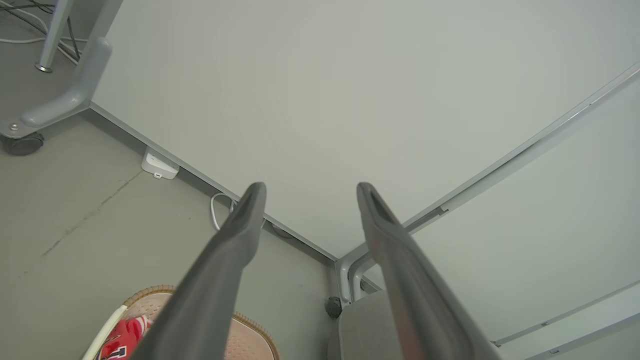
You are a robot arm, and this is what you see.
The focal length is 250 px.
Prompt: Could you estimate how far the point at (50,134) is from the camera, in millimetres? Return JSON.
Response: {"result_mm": 543}

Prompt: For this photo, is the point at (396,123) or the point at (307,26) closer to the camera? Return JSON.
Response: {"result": "point at (307,26)"}

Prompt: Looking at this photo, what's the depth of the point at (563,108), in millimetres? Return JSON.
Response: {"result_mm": 645}

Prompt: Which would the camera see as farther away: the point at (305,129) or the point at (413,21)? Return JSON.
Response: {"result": "point at (305,129)"}

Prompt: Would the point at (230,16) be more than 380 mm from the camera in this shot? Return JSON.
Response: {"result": true}

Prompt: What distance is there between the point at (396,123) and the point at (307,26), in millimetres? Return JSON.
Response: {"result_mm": 326}

